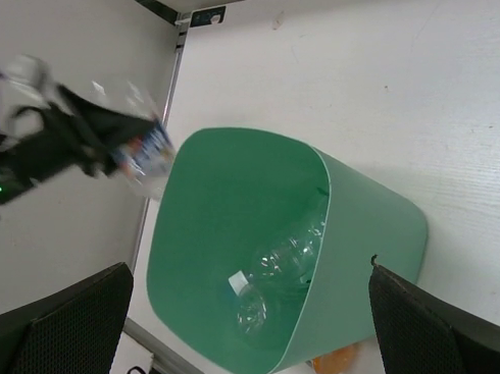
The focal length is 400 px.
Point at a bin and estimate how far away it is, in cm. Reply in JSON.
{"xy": [242, 183], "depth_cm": 47.0}
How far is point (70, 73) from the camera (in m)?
0.80
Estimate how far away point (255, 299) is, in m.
0.49
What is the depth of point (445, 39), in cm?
50.7
